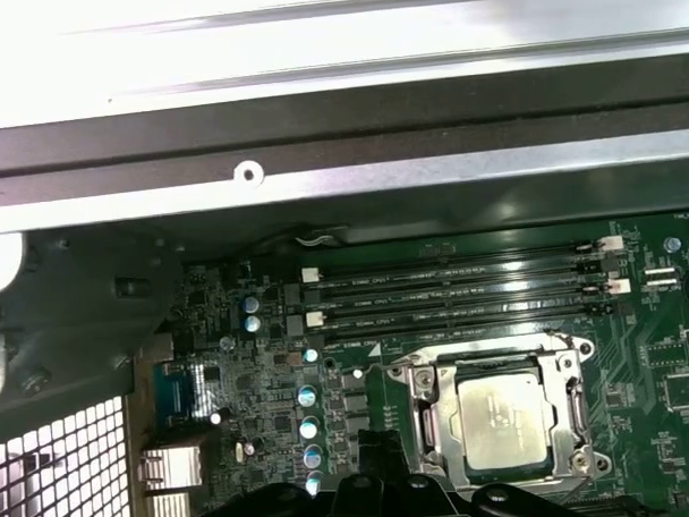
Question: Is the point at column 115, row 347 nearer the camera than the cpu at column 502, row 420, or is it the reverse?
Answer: It looks like the point at column 115, row 347 is nearer.

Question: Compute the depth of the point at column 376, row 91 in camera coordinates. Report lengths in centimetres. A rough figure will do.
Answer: Its depth is about 8cm.

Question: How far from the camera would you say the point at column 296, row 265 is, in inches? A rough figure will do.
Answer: Looks like 9in.

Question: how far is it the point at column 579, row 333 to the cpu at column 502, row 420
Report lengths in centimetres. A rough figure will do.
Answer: Around 6cm, point to point.

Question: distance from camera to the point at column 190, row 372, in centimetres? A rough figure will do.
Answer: It's roughly 22cm from the lens.

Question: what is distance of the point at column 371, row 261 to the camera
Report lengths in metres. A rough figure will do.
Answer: Depth: 0.23m.

